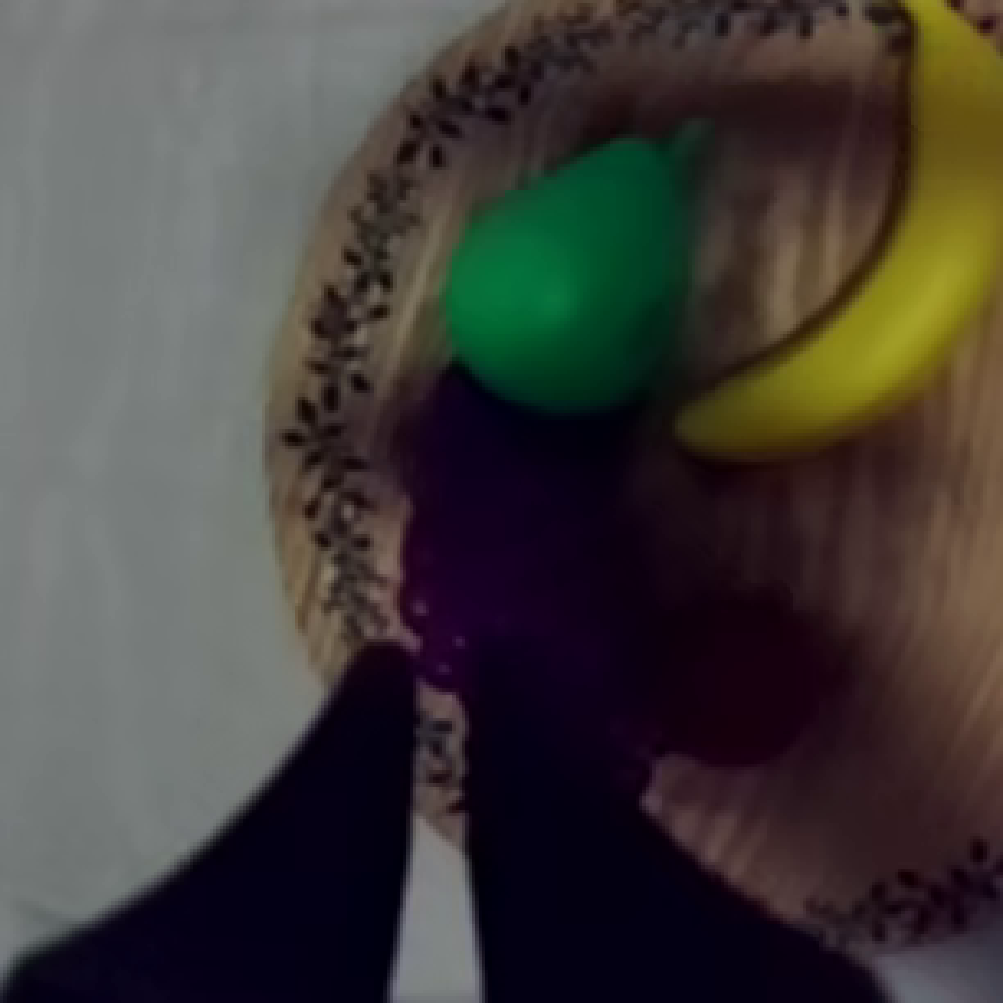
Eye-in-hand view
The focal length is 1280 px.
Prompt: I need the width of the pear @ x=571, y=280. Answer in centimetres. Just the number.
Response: 6.5

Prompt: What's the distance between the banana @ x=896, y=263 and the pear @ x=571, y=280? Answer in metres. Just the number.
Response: 0.086

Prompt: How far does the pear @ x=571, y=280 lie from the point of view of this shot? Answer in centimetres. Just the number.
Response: 33.6

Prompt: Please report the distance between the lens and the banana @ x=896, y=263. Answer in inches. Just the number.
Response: 12.7

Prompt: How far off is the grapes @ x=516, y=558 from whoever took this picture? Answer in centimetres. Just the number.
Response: 33.8

